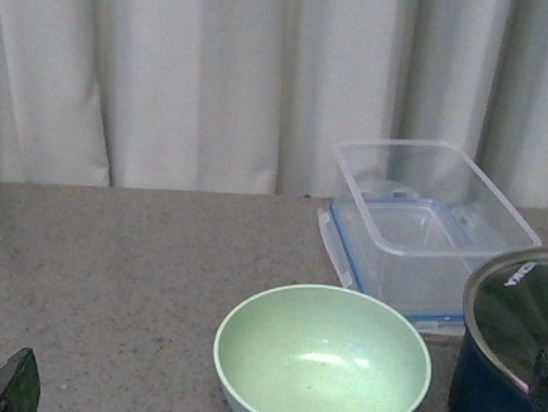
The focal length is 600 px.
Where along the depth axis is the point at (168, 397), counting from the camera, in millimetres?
approx. 411 mm
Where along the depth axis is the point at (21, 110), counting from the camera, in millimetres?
approx. 633 mm
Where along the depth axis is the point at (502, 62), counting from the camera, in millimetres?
approx. 653 mm
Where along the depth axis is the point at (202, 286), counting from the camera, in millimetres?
approx. 529 mm
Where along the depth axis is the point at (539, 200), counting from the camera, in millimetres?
approx. 695 mm
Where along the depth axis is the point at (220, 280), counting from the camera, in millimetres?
approx. 540 mm
